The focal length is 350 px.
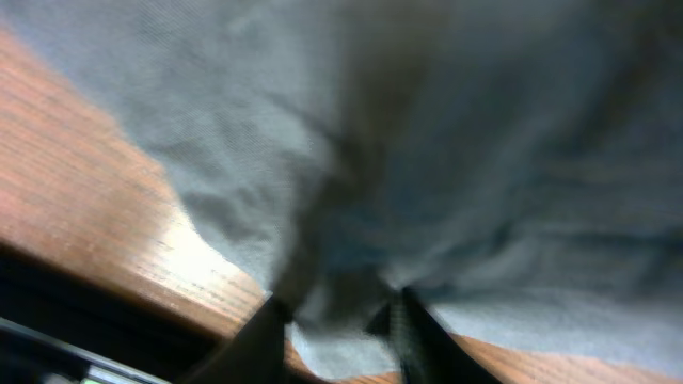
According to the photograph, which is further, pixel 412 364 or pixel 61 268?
pixel 61 268

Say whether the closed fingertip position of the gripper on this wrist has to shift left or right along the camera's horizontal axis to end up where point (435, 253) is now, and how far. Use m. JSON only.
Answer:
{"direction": "right", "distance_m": 0.024}

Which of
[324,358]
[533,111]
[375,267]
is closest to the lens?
[533,111]

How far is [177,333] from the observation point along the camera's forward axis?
13.7cm

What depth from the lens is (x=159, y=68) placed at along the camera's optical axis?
0.066m

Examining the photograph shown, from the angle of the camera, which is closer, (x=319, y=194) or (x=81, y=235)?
(x=319, y=194)

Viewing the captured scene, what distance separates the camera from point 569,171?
70 millimetres

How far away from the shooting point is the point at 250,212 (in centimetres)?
8.6

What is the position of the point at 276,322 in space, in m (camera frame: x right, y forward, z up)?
(-0.014, 0.081, -0.031)

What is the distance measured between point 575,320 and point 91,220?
13.4 cm

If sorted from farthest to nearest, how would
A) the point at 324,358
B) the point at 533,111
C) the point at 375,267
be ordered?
1. the point at 324,358
2. the point at 375,267
3. the point at 533,111

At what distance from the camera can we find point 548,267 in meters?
0.081

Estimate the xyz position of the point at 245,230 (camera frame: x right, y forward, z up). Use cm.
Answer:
(-2.4, 8.9, -1.0)

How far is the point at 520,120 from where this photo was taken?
65 mm

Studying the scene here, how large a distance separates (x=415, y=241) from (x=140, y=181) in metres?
0.070

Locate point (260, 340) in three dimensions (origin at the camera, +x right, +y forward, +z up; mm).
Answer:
(-15, 69, -30)

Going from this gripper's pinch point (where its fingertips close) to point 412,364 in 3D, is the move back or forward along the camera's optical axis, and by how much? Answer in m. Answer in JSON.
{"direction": "back", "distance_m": 0.029}

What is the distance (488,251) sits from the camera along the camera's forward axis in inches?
3.21

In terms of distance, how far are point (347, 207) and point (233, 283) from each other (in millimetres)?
53

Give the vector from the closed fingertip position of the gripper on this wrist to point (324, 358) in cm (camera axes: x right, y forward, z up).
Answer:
(-0.4, 1.4, -1.8)

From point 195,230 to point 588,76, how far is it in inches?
3.73

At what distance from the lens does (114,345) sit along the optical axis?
124 millimetres

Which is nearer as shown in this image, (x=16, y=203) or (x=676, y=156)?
(x=676, y=156)

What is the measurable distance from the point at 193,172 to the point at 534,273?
8.4cm

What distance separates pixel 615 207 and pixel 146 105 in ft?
0.331

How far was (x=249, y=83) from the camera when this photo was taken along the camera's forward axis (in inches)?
2.66

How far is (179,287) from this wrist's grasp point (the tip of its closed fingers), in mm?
58
